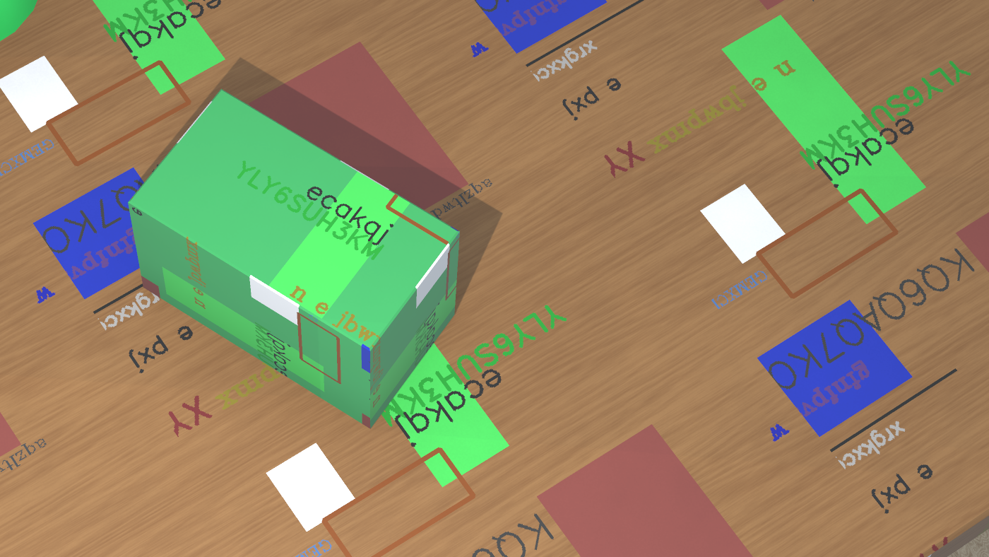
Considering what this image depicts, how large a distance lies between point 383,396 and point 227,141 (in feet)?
0.411

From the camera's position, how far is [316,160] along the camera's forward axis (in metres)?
1.058

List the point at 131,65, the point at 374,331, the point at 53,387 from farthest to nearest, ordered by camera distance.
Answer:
the point at 131,65 > the point at 53,387 > the point at 374,331

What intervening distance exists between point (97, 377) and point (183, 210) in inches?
3.81

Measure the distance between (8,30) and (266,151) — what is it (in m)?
0.177

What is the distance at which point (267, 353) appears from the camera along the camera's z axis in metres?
1.092

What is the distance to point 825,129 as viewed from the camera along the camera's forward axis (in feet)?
3.828

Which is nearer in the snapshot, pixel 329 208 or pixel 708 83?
pixel 329 208

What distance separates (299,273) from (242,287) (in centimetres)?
2.8

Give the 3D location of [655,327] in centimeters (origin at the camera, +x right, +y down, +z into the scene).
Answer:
(7.0, 2.1, 111.9)

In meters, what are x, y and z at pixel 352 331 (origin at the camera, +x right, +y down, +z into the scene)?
(-0.056, 0.021, 1.024)

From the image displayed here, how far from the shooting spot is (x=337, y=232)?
1.044m

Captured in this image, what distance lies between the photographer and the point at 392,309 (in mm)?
1029

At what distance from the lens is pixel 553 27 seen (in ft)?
3.887

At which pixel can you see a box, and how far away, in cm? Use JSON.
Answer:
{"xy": [295, 256], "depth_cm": 103.8}

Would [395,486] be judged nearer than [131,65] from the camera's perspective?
Yes

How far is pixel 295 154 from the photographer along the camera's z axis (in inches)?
41.69

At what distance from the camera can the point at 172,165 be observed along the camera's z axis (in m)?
1.054
